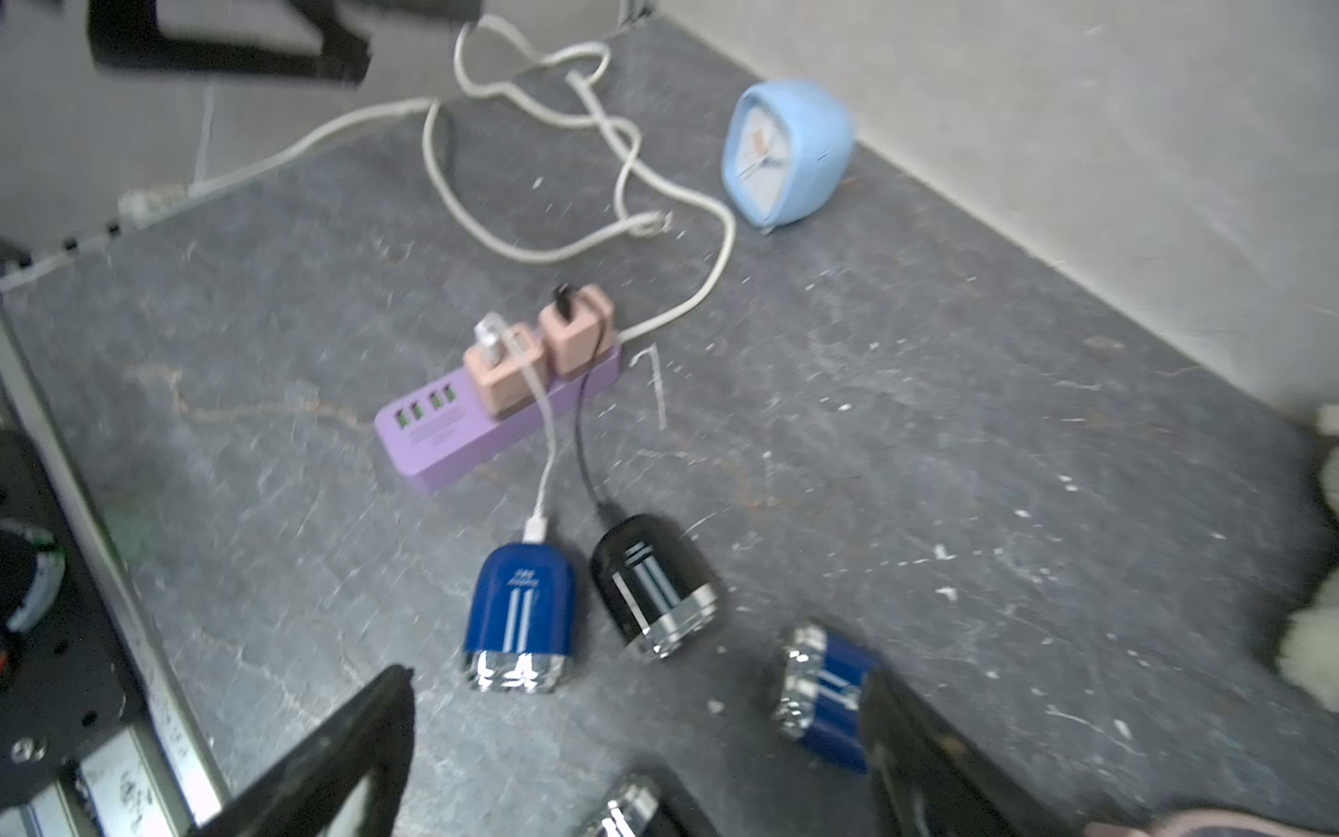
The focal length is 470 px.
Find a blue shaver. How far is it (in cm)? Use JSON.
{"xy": [523, 612], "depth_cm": 24.0}
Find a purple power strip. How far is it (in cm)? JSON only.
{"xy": [439, 431], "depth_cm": 28.2}
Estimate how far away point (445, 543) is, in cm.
28.3
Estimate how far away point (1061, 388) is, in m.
0.39
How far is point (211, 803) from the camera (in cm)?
22.0
